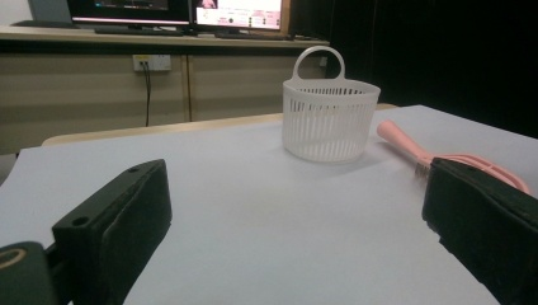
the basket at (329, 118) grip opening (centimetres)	12.0
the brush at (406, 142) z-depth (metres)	0.392
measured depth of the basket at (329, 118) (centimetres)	33.9
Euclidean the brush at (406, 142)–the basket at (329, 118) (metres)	0.136
